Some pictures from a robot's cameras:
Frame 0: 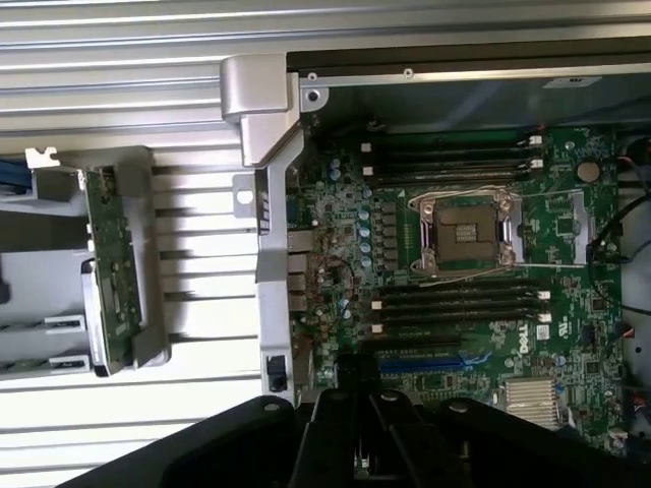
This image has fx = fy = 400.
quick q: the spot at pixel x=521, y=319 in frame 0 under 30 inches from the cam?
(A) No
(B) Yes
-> (B) Yes
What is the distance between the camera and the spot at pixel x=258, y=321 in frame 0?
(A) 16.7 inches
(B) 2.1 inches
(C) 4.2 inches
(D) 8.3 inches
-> (D) 8.3 inches
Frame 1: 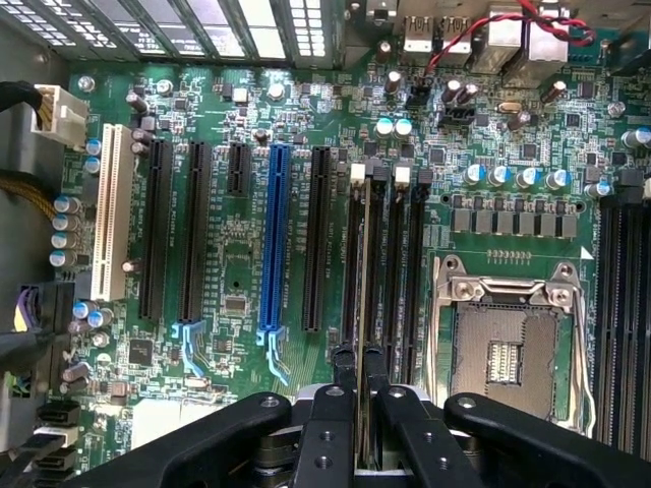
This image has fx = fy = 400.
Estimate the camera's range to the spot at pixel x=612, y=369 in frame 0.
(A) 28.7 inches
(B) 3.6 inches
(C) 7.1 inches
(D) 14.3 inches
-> (D) 14.3 inches
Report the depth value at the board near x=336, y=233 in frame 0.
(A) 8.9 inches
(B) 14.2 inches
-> (B) 14.2 inches
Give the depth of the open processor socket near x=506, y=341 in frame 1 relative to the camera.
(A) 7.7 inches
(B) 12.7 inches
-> (A) 7.7 inches
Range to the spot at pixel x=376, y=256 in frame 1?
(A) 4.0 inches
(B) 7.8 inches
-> (B) 7.8 inches
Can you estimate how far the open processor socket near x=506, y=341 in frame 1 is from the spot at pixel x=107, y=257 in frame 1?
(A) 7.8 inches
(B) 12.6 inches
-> (A) 7.8 inches
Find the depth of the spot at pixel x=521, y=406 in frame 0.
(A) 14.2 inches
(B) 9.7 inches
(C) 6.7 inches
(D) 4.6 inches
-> (A) 14.2 inches
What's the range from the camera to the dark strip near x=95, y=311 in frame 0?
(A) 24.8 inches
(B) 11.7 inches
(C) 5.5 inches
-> (B) 11.7 inches
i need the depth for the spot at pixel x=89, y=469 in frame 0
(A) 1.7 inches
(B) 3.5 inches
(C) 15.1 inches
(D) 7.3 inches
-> (C) 15.1 inches
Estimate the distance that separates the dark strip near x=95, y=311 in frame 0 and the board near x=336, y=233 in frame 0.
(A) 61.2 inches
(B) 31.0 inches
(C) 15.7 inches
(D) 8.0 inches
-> (D) 8.0 inches
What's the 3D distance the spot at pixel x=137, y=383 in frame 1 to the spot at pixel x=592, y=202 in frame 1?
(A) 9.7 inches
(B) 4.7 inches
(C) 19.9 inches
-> (A) 9.7 inches
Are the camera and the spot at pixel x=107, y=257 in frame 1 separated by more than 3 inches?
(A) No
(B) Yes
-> (B) Yes
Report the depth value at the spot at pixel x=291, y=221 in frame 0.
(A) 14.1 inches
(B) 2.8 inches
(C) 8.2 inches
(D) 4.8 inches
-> (A) 14.1 inches
